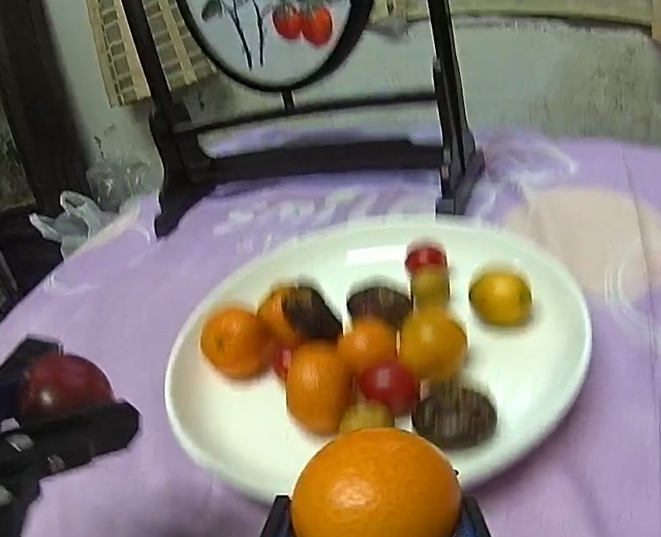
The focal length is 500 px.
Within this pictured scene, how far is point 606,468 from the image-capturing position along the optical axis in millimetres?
203

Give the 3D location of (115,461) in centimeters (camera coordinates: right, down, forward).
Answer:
(-14.4, 11.8, 28.9)

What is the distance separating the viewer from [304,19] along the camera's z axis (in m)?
0.434

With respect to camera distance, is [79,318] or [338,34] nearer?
[338,34]

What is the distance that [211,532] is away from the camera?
229mm

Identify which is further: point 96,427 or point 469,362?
point 469,362

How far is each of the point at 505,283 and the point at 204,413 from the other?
0.644 ft

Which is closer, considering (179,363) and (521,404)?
(521,404)

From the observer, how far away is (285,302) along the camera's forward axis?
28.9 centimetres

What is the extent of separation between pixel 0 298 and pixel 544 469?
2.111 meters

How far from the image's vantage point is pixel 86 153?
5.231 feet

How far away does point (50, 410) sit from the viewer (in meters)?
0.144

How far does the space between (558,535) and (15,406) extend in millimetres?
233

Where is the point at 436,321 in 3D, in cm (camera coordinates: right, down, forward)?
(5.8, 2.8, 26.9)

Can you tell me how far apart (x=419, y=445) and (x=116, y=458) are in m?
0.258

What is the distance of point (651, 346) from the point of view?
0.256m

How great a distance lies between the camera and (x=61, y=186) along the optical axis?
1.501 metres
